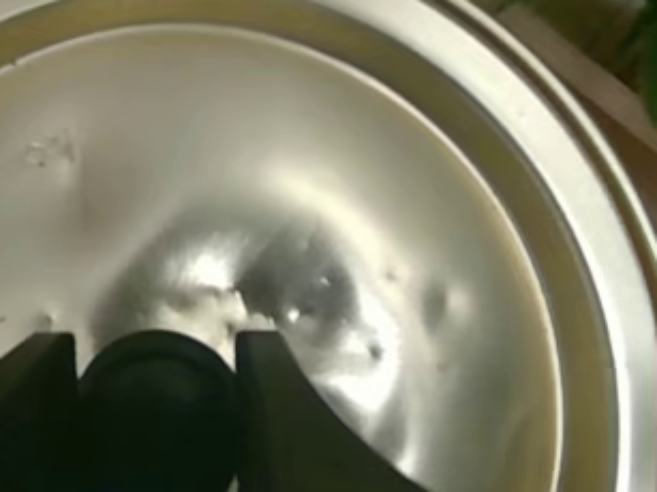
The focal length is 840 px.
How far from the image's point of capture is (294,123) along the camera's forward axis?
0.14 metres

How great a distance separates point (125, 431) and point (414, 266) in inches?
2.17

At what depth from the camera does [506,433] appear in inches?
5.79

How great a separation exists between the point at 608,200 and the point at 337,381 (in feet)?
0.18

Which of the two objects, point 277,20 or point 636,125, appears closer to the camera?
point 277,20

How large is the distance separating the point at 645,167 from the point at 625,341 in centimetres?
7.6

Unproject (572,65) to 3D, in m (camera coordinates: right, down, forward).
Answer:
(0.056, -0.042, 0.196)

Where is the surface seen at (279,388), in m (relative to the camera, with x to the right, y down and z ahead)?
(-0.006, 0.018, 0.107)

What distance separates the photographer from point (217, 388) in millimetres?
124

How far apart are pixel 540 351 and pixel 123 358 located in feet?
0.23

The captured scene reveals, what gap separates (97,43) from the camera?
14.0 cm

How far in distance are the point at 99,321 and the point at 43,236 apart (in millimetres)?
18

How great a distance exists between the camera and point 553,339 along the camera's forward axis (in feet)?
0.48

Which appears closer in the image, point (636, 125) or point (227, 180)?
point (227, 180)

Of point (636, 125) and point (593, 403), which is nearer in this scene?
point (593, 403)

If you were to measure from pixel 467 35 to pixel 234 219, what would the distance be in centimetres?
5.1

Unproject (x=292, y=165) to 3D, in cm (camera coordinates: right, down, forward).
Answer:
(-0.6, -1.4, 14.3)

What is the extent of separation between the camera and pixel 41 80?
140 mm

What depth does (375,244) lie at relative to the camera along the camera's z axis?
0.14 m

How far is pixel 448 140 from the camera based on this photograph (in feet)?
0.47

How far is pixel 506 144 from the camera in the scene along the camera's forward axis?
0.15 metres
